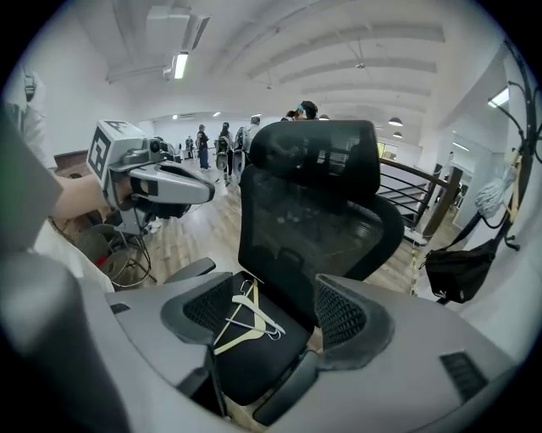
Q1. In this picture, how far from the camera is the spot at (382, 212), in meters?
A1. 0.228 m

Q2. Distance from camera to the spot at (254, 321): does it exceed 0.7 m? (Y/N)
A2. N

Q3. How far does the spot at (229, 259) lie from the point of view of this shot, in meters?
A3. 1.306 m

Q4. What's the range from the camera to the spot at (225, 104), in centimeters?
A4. 336.9 cm

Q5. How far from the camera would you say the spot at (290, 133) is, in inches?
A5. 11.6 in

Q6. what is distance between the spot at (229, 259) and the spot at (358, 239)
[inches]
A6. 51.7 in

